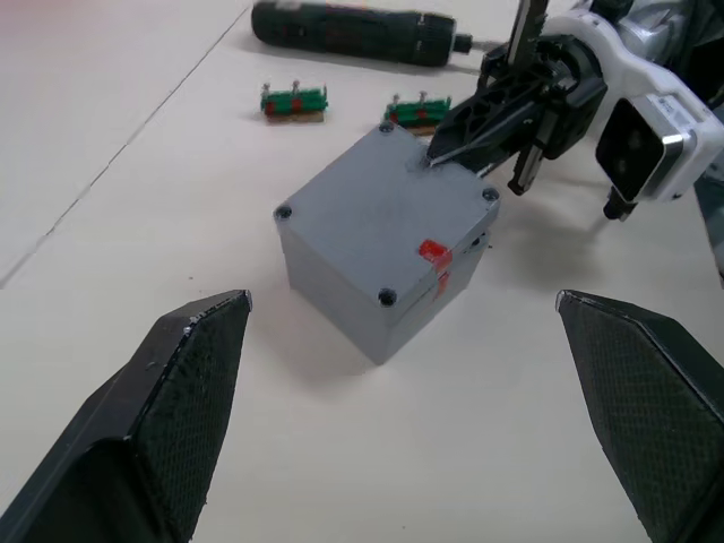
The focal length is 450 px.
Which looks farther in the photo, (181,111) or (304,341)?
(181,111)

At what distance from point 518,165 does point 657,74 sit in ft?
0.249

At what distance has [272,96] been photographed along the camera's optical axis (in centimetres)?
32.3

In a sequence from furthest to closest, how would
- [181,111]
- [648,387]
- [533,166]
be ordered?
[181,111] > [533,166] > [648,387]

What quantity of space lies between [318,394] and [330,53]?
299 mm

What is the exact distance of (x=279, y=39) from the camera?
1.225ft

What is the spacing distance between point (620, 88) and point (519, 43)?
0.060 meters

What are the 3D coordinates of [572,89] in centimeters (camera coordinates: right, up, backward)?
(9.9, 8.5, -20.9)

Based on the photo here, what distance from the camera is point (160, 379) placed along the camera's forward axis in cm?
6.2

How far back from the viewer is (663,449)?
2.57 inches

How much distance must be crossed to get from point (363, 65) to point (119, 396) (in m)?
0.372

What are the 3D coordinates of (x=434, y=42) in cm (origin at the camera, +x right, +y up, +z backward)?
(5.6, 17.8, -34.6)

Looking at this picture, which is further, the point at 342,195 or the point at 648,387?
the point at 342,195

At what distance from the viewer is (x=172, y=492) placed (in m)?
0.063

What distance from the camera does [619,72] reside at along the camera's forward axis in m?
0.222

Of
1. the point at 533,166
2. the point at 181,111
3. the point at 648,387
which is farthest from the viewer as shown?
the point at 181,111

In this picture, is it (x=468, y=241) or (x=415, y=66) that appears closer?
(x=468, y=241)

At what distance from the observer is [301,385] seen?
218 millimetres

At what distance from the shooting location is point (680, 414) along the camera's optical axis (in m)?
0.062

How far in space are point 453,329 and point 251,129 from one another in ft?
0.676

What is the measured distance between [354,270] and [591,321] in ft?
0.352

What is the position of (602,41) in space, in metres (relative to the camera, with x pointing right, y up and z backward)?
(0.120, 0.115, -0.222)

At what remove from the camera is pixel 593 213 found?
0.954ft
